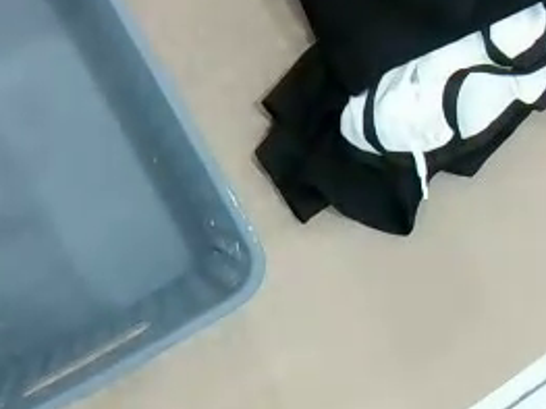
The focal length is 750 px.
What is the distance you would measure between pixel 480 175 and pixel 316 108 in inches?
5.24

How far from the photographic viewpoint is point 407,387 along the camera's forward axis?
517 millimetres

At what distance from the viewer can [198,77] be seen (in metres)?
0.49

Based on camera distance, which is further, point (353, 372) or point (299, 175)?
point (353, 372)

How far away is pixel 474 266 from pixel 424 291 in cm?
4.2

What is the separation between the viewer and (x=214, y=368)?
493 mm

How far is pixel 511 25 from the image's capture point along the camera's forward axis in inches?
18.00

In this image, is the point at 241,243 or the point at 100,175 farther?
the point at 100,175

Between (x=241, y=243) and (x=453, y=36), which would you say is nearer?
(x=241, y=243)

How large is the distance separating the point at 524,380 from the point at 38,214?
482mm

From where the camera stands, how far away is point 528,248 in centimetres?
53.1

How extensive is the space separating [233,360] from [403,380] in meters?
0.12

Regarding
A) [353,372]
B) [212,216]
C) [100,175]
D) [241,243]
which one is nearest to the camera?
[241,243]

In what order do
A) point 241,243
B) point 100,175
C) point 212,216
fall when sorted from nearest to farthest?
point 241,243 → point 212,216 → point 100,175

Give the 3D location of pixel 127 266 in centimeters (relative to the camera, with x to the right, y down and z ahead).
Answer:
(-9.3, 4.0, 47.6)

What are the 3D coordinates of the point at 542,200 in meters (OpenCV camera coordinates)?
(0.199, -0.005, 0.532)

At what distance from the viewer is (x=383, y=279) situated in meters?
0.51

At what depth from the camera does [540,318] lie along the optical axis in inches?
21.03

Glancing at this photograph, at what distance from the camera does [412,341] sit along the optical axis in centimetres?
51.7

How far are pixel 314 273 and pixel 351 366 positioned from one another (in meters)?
0.07

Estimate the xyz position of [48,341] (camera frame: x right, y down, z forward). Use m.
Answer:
(-0.145, 0.088, 0.467)

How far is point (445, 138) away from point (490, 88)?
1.72 inches

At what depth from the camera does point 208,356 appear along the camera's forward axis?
492 millimetres
